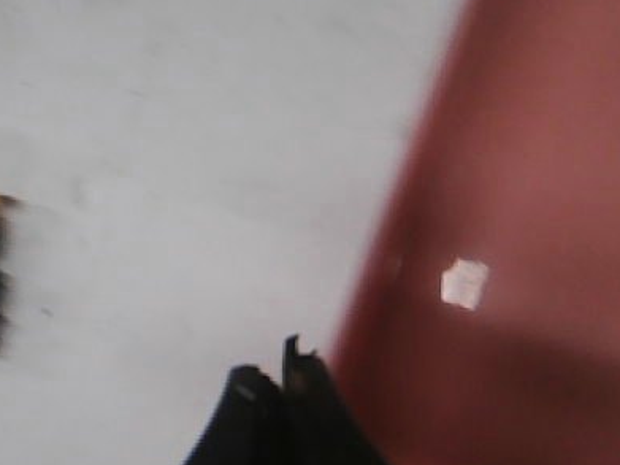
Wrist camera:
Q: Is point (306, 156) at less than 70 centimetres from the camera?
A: Yes
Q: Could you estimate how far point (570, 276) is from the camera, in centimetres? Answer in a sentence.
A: Relative to the camera, point (570, 276) sits at a depth of 33.7 centimetres.
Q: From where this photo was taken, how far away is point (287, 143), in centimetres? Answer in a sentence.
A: Point (287, 143) sits 35.3 centimetres from the camera.
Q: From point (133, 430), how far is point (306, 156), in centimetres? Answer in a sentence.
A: The actual distance between point (133, 430) and point (306, 156) is close to 14.8 centimetres.
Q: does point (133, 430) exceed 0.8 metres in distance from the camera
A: No
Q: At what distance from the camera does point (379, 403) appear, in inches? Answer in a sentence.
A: In this image, the depth of point (379, 403) is roughly 13.4 inches.
